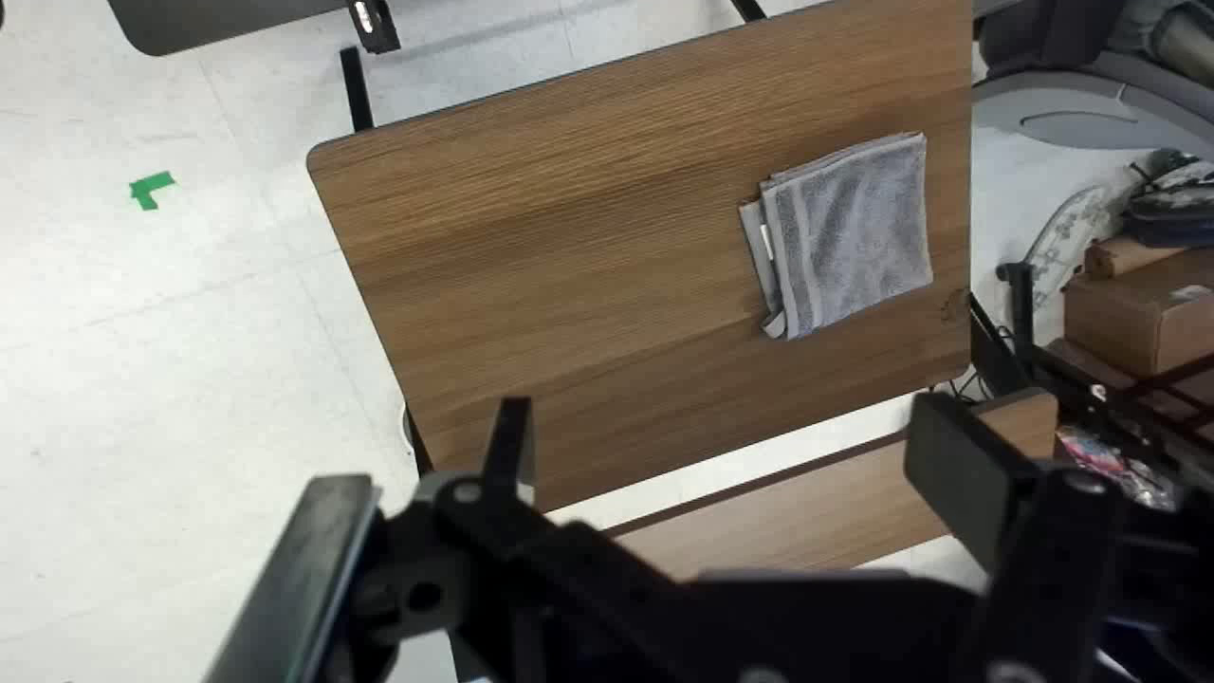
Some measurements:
Q: I'm about to grab the gray towel at (836, 221). How wide is it? [inches] Tell me briefly.
A: Close to 8.1 inches.
